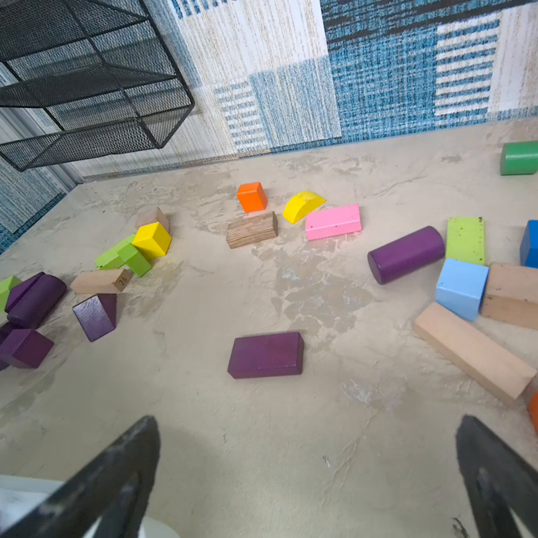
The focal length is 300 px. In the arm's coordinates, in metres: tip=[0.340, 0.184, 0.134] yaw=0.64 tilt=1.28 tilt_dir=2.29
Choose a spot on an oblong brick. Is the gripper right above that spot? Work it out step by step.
Oblong brick: at (265, 355)
Spot straight below the gripper: (365, 515)
Gap right in the image ≈ -0.066 m
Gap up in the image ≈ 0.096 m
Image right, in the arm's axes = (cos(yaw), sin(yaw)) = (cos(0.64), sin(0.64)) = (0.802, 0.597)
Image up, in the arm's axes = (-sin(yaw), cos(yaw)) = (-0.597, 0.802)
Move = gap right · image right + gap up · image up = -0.066 · (0.802, 0.597) + 0.096 · (-0.597, 0.802) = (-0.110, 0.038) m
Target = tip + move = (0.340, 0.184) + (-0.110, 0.038) = (0.230, 0.222) m
Distance to move = √((-0.110)² + 0.038²) = 0.116 m
Lined up (within 0.02 m)? 0.116 ≥ 0.02, so no
